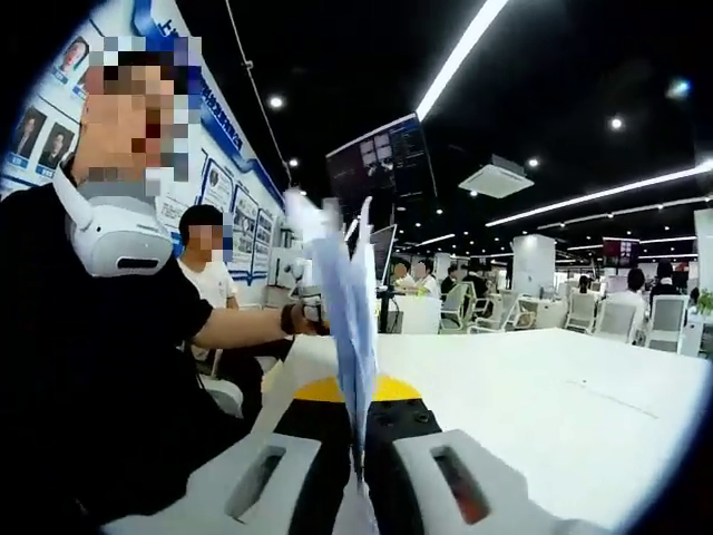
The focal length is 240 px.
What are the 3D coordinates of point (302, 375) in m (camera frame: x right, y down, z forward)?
(-0.097, 0.186, 0.380)

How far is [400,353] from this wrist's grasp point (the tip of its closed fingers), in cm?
45.5

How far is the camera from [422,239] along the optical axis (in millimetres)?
5072

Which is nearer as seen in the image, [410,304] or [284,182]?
[410,304]

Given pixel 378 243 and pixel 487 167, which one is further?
pixel 487 167

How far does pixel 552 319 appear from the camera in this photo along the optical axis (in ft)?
8.476

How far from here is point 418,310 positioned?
88.96 inches

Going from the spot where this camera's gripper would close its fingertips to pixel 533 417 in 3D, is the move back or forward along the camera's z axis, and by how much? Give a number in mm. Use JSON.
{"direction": "forward", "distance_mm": 88}

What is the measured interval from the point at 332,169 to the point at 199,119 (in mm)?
1419

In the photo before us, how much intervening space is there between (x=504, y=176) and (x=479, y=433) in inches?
138.40

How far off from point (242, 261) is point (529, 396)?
3324 millimetres

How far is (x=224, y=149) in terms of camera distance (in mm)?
1940

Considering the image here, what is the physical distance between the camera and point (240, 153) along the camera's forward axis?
234.0 cm

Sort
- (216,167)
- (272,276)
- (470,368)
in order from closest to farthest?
(470,368) → (216,167) → (272,276)

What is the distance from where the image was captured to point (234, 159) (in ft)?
7.322

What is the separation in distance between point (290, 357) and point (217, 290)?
75.1 centimetres

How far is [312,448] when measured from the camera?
6.1cm

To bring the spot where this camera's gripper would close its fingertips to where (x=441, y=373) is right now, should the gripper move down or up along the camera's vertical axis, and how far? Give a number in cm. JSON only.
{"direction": "down", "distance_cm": 15.3}

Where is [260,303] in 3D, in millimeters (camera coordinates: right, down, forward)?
(-1779, 610, 4025)

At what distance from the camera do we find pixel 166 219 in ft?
4.117

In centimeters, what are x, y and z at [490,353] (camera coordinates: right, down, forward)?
(36.7, 22.9, 53.9)

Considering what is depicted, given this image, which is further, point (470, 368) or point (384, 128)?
point (384, 128)

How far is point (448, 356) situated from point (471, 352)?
0.086 metres

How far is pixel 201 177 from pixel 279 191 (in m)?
2.893

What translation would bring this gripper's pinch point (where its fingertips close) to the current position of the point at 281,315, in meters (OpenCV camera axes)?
(-0.171, 0.041, 0.343)

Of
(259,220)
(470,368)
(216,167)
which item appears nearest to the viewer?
(470,368)

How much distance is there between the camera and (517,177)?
2599mm
